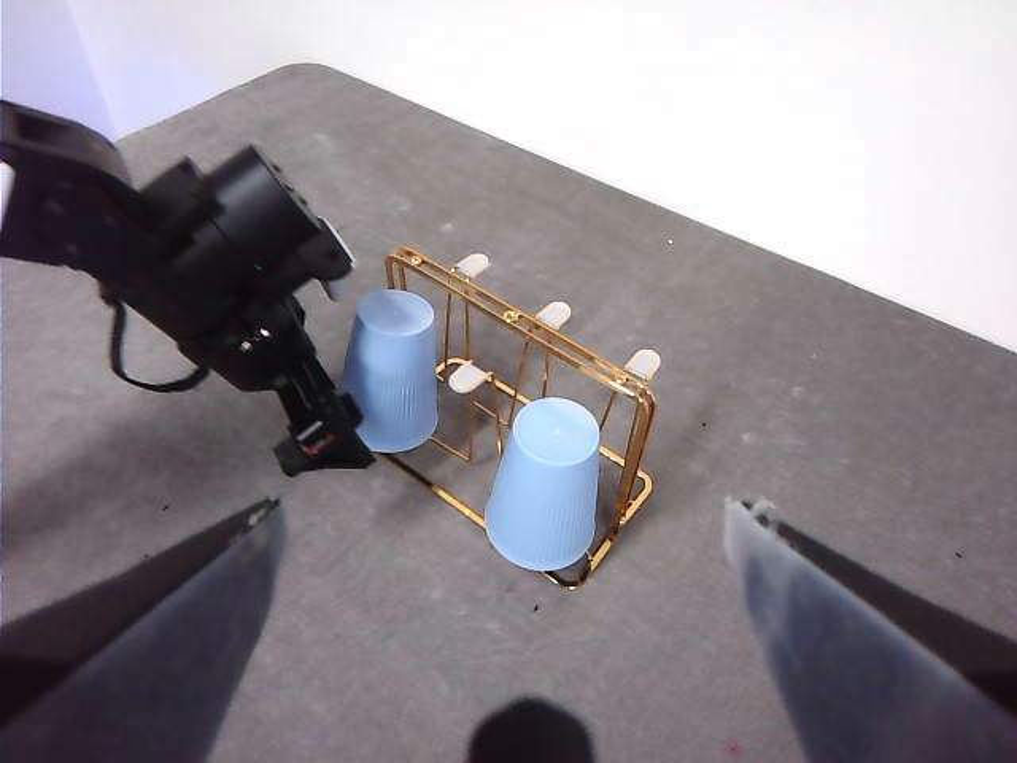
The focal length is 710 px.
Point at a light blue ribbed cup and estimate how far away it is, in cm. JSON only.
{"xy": [542, 504], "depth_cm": 45.8}
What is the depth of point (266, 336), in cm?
41.3
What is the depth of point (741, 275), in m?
0.80
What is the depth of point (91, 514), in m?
0.55
